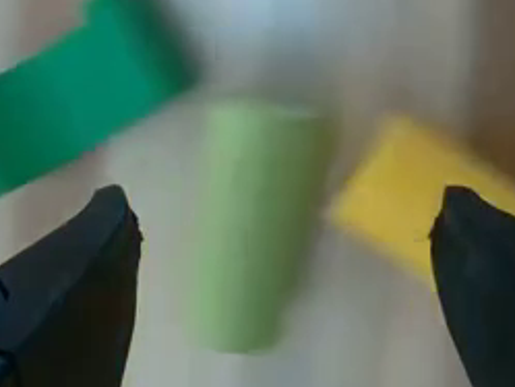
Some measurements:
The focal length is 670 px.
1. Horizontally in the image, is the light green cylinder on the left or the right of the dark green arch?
right
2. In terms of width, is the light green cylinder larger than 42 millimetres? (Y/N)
N
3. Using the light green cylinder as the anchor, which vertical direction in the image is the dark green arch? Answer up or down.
up
